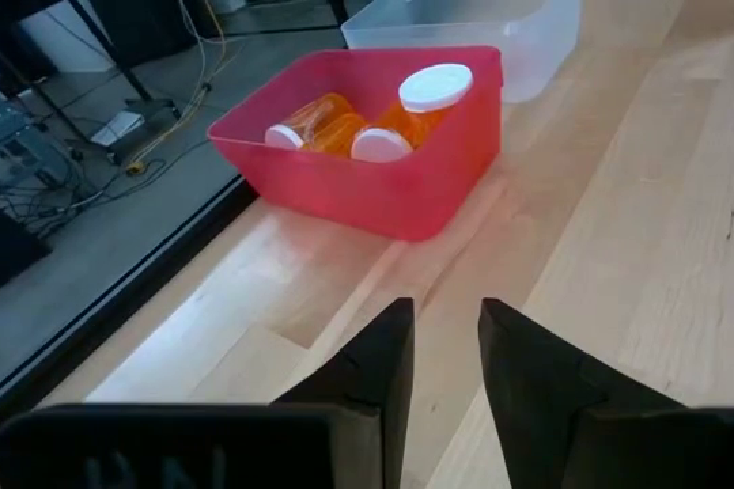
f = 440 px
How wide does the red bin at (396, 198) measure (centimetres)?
18.9
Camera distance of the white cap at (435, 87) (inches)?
9.9
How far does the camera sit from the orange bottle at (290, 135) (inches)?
12.7
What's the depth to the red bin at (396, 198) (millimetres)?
236
